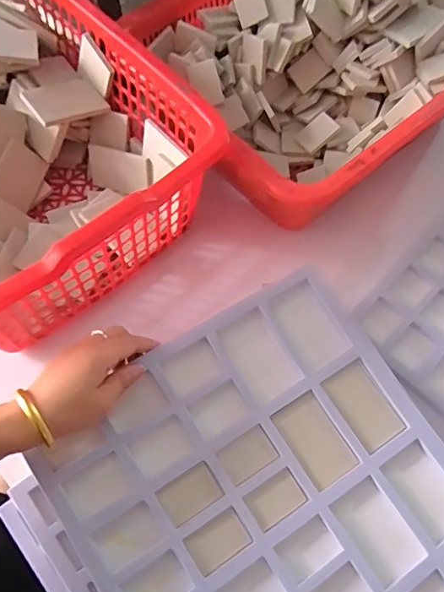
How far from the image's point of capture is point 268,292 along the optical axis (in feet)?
1.665

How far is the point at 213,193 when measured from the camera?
651 mm

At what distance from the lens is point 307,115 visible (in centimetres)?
67.2

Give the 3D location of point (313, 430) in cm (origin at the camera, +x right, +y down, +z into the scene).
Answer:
(9.4, 13.8, 47.2)

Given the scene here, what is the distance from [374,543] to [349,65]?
0.577 metres

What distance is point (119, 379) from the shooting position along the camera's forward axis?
1.467ft

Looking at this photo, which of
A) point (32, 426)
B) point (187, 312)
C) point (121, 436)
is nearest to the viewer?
point (32, 426)

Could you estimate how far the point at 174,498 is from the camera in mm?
439

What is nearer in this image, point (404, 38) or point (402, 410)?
point (402, 410)

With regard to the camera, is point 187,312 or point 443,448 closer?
point 443,448

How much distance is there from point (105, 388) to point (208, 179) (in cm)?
32.3

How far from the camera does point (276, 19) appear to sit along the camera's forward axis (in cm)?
63.9

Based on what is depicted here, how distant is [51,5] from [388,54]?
16.81 inches

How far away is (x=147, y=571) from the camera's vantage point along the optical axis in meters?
0.415

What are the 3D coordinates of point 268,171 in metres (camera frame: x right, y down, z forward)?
(0.050, -0.132, 0.515)

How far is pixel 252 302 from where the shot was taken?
50.3 centimetres

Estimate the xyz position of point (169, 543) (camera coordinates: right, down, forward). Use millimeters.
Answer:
(-48, 226, 424)

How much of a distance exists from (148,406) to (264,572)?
0.619ft

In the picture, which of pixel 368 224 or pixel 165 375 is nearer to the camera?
pixel 165 375

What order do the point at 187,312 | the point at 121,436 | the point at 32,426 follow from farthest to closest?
the point at 187,312 > the point at 121,436 > the point at 32,426

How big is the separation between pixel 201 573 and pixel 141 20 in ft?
2.112

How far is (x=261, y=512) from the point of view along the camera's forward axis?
439 mm

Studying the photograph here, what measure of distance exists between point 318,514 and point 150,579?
0.541 feet
